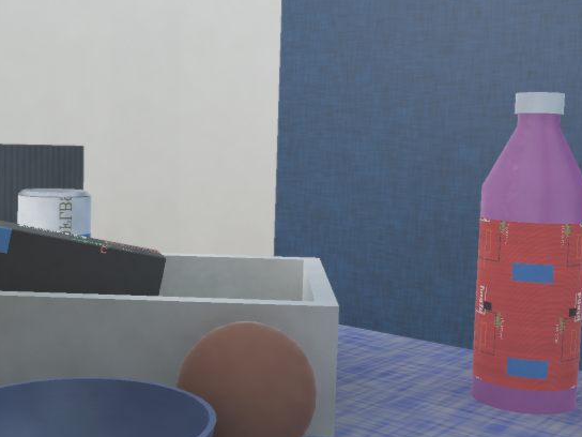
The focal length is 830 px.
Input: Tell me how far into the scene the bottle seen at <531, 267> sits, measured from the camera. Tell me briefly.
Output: In camera coordinates, the bottle seen at <531, 267> has a depth of 0.525 meters.
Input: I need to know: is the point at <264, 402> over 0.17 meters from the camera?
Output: Yes.
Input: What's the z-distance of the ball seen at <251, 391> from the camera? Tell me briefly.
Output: The ball seen at <251, 391> has a depth from the camera of 0.394 meters.
